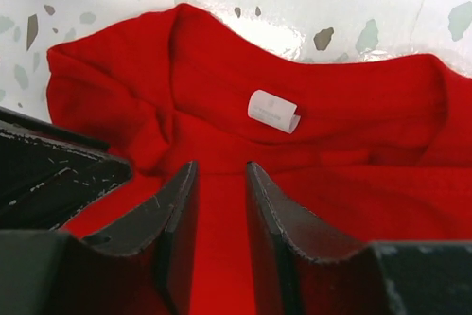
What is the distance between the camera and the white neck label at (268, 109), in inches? 7 inches
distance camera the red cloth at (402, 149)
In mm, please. 174 millimetres
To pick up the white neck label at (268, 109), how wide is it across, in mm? 14 millimetres
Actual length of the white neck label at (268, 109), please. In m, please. 0.03 metres
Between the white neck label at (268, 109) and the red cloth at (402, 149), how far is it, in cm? 7 centimetres
